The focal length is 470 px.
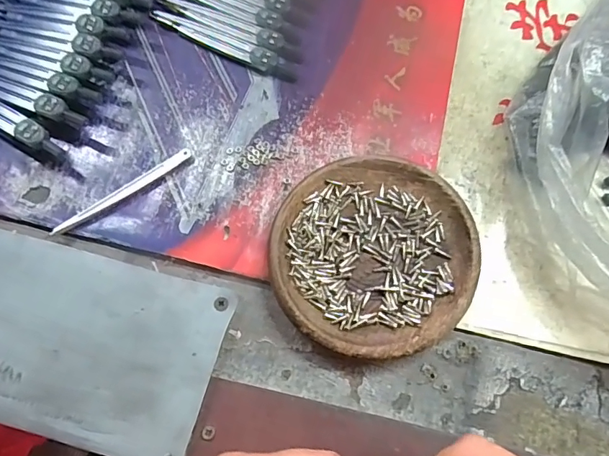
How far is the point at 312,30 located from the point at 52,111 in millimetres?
175

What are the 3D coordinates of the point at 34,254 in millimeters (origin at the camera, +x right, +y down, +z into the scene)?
(-152, 15, 264)

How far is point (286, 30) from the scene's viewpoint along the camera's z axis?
12.59 inches

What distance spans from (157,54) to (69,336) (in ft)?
0.623

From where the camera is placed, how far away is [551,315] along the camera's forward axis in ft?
0.879

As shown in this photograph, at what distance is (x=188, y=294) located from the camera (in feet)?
0.849

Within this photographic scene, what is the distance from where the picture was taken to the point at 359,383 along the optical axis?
0.838ft

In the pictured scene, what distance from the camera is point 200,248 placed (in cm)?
27.4

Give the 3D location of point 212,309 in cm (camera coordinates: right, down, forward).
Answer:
(-5.0, 4.5, 25.8)

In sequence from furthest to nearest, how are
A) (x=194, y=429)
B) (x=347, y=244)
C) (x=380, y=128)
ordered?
(x=380, y=128)
(x=347, y=244)
(x=194, y=429)

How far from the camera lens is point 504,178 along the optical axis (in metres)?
0.294

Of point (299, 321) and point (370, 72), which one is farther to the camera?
point (370, 72)

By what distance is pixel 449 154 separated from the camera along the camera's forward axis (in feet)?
0.975

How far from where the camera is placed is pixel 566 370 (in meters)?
0.259

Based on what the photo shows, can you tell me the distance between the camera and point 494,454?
0.565 ft

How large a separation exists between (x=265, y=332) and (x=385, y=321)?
0.217 feet

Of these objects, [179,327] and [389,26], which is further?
[389,26]

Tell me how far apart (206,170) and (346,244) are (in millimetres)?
97

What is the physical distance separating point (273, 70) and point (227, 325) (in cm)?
16.9

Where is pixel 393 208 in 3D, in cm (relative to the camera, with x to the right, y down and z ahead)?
(5.2, -1.2, 27.7)

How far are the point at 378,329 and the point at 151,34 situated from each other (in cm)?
24.6

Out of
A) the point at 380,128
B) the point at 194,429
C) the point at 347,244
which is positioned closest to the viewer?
the point at 194,429

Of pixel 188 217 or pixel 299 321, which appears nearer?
pixel 299 321
